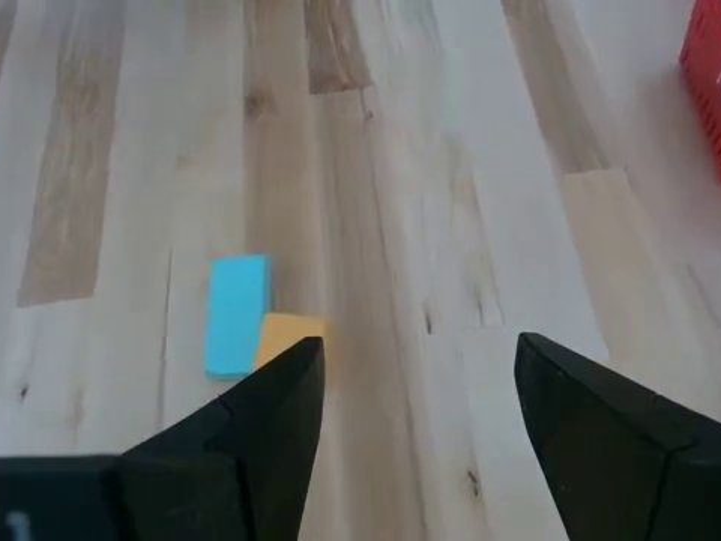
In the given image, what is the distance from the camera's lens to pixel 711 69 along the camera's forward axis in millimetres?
240

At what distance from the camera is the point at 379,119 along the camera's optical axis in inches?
11.51

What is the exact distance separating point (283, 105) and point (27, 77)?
19.3cm

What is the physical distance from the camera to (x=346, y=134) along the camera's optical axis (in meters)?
0.292

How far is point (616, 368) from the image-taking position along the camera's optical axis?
0.221m

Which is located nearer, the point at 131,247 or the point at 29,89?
the point at 131,247

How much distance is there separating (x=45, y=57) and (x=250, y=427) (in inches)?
15.59

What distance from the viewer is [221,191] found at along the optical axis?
0.945 ft

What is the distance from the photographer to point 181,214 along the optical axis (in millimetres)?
286

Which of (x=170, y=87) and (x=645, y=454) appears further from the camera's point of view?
(x=170, y=87)

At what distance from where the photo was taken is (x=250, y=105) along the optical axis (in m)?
0.309

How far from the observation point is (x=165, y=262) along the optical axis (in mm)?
275

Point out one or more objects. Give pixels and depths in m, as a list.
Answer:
- blue bar [236, 313]: 0.240 m

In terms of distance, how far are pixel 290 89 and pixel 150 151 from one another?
96 mm

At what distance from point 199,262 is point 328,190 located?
8.3cm

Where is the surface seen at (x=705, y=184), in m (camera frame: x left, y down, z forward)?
(-0.182, -0.046, 0.249)

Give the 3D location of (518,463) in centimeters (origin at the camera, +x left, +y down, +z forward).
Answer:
(-7.0, 8.6, 21.1)
